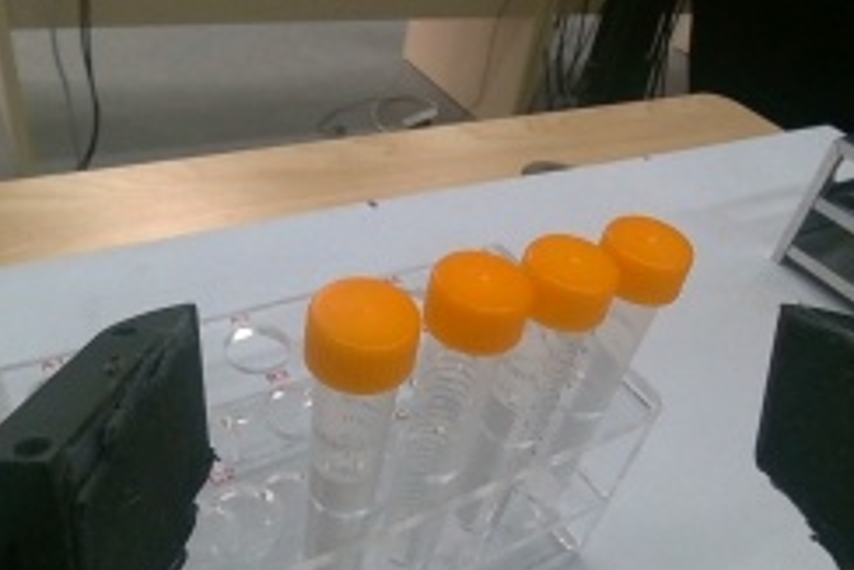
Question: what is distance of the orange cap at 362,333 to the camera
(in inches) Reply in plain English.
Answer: It's about 5.2 inches away.

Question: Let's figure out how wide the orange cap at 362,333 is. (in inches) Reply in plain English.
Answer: 0.8 inches

